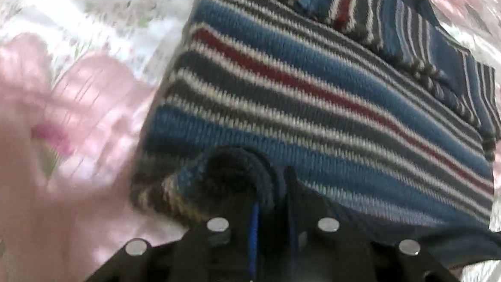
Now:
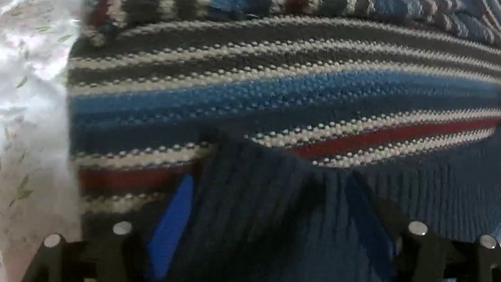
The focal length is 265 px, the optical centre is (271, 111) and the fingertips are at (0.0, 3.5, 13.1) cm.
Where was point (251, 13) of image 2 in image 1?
[315, 16]
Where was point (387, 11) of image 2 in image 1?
[389, 52]
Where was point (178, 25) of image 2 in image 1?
[275, 2]
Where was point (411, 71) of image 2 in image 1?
[393, 92]
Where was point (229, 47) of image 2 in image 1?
[298, 26]
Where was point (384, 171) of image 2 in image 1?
[358, 127]
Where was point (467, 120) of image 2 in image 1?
[424, 145]
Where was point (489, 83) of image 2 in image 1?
[450, 138]
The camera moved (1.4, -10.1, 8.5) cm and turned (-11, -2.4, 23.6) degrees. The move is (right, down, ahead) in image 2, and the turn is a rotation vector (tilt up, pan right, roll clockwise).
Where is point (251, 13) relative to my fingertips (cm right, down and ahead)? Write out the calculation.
Match in image 1: (315, 16)
Lens distortion: too large to triangulate
Depth by eye ≈ 15.5 cm
Right of the camera ≈ -1.3 cm
Down from the camera ≈ -6.0 cm
Offset = (right, down, depth) − fingertips = (-1.3, -6.0, 15.5) − (0.0, 3.5, 13.1) = (-1.3, -9.5, 2.4) cm
Between the fingers? no
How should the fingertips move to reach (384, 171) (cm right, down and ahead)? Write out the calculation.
Match in image 1: (358, 127)
Lens distortion: large, but it has little effect on this depth
Without the rotation = (358, 127) rotated by (11, 2.4, -23.6) degrees = (361, 37)
Parallax in y = 37 − 171 = -134 px
Pixels from centre = 37 − 111 = -74 px
Depth = (focal length × move down − pixels from centre × move ahead) ÷ parallax = (265 × (-10.1) − (-74) × 8.5) ÷ (-134) = (-2676.5 − (-629)) ÷ (-134) = -2047.5 ÷ (-134) = 15.3 cm
Right of the camera ≈ 7.1 cm
Down from the camera ≈ 3.8 cm
Offset = (right, down, depth) − fingertips = (7.1, 3.8, 15.3) − (0.0, 3.5, 13.1) = (7.1, 0.3, 2.2) cm
Between the fingers? no
